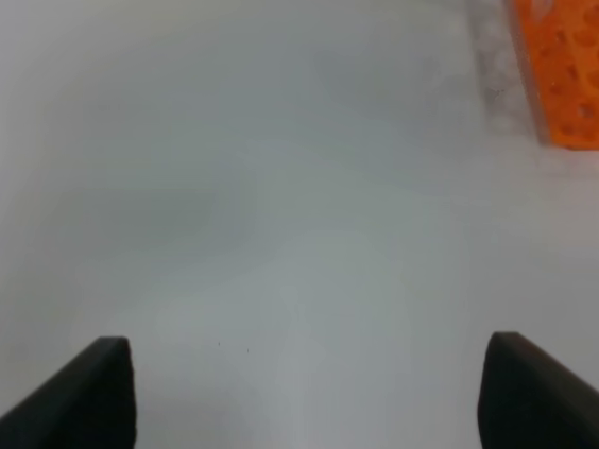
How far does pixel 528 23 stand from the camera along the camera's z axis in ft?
1.51

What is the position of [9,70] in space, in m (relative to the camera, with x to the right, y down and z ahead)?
(-0.194, -0.103, 0.433)

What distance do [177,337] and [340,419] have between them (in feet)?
0.32

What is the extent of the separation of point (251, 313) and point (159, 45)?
0.21m

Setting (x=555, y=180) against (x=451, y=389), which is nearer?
(x=451, y=389)

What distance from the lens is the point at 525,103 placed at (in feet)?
1.48

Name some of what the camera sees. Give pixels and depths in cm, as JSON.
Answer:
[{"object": "rack", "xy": [572, 59], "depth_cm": 40.1}]

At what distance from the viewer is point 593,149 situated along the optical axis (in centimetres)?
42.9

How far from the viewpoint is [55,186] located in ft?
1.28

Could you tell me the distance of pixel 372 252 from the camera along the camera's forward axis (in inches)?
15.06

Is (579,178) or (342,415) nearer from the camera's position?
(342,415)

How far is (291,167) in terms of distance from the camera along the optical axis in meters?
0.41

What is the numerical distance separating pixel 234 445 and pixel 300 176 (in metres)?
0.17

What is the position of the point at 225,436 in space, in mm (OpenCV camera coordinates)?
(-37, 106, 324)

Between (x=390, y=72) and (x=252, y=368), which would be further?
(x=390, y=72)

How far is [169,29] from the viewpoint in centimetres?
46.3

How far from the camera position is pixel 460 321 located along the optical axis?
1.195 feet

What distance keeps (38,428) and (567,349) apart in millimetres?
332
